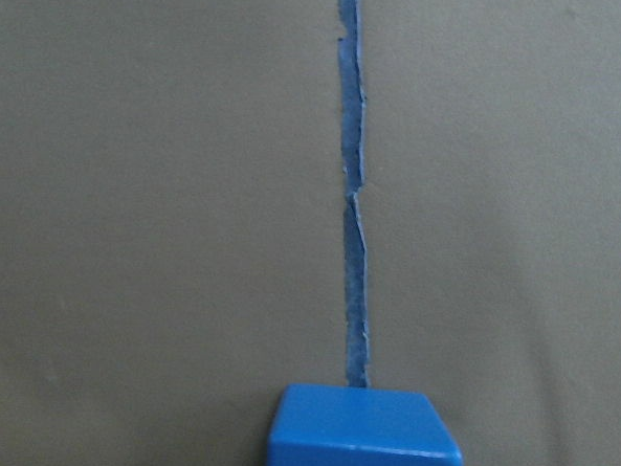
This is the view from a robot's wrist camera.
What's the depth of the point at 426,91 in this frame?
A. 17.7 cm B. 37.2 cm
A
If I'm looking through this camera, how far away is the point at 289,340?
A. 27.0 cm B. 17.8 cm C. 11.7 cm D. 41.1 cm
B
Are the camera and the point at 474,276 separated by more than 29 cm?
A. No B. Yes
A
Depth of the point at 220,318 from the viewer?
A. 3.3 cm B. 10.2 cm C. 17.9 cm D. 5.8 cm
C
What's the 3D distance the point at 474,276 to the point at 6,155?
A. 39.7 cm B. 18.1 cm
B
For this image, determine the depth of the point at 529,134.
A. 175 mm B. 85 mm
A
